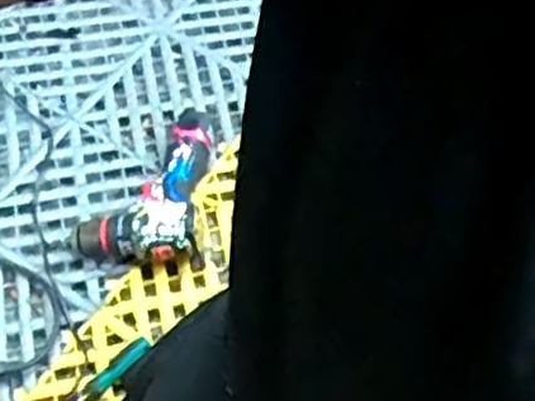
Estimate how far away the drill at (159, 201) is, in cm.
107.4
